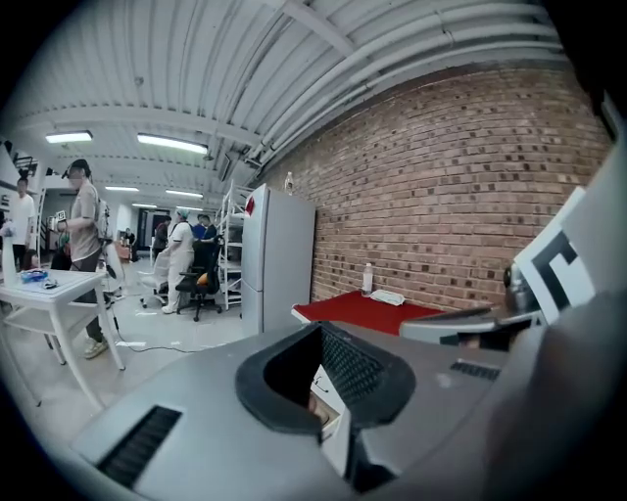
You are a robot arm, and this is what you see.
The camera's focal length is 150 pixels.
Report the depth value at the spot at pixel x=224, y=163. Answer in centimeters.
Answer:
Around 259.6cm
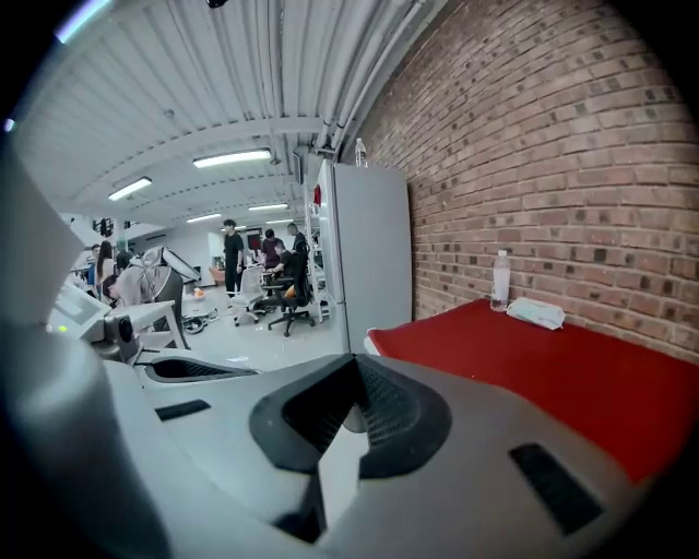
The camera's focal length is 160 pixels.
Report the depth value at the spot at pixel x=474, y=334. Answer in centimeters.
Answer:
Around 41.2cm
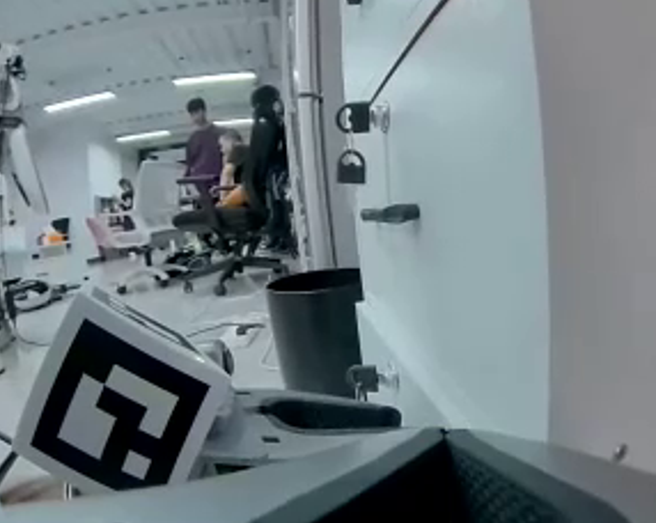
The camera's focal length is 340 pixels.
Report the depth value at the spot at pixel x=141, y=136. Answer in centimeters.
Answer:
Around 456.3cm
